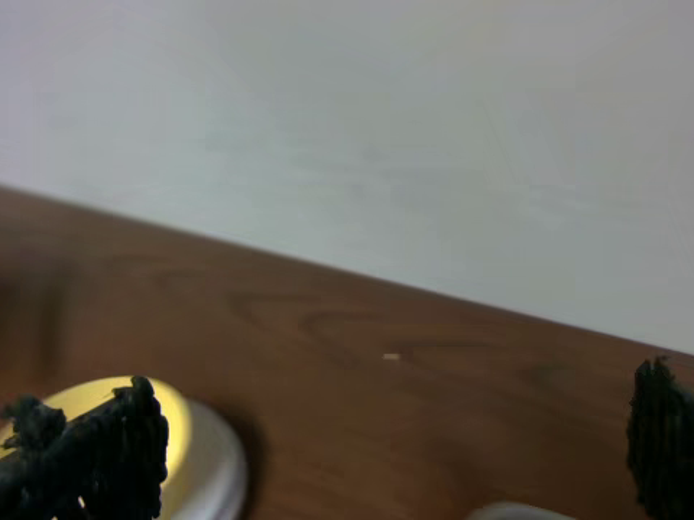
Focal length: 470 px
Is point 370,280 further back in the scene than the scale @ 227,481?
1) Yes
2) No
1

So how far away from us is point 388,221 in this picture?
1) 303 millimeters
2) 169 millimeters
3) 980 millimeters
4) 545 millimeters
4

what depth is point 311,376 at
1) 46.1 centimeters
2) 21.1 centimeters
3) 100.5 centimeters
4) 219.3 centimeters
1

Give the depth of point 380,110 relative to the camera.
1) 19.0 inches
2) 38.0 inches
1

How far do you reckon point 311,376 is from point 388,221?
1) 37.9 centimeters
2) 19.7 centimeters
2

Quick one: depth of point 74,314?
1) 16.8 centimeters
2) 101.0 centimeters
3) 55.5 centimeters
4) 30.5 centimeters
3

